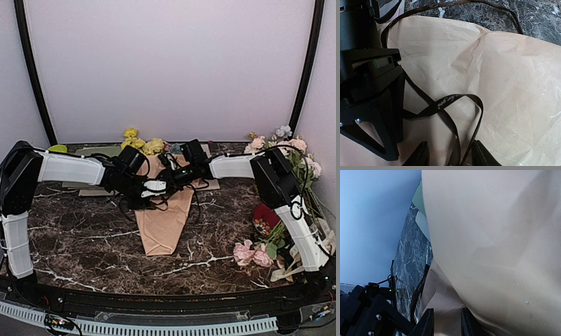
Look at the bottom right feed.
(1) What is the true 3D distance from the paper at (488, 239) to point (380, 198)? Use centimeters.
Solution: about 52.8 cm
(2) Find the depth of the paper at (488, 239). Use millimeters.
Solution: about 108 mm
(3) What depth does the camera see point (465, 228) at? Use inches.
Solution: about 5.2 in
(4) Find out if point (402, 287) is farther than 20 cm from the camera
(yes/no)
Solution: yes
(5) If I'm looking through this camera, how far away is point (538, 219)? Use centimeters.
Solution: about 7.1 cm
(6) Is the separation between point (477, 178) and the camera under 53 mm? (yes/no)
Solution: no
